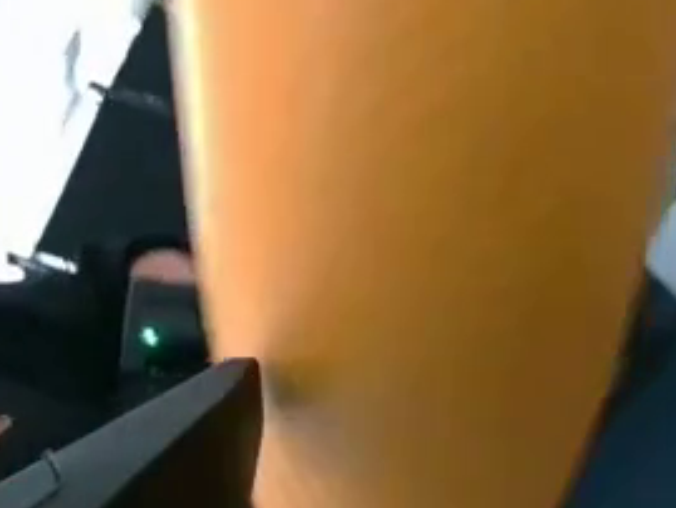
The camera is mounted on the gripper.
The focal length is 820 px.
The cup at (413, 172) — depth (inches)? Roughly is fine. Return JSON.
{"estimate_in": 4}

the depth at the spot at pixel (119, 481) (inches)? Roughly is fine. Return JSON.
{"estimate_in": 3}

What's the as-the-crow-flies distance from the spot at pixel (227, 489) to the spot at pixel (119, 481) (inches)? Roughly is fine. Return JSON.
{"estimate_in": 1}

Using depth, how far is the spot at pixel (503, 262) from the spot at pixel (360, 81) (inches)? Roughly is fine. Return JSON.
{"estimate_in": 1}

Estimate depth: the spot at pixel (360, 81). [inches] Roughly is fine. Return JSON.
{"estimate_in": 4}

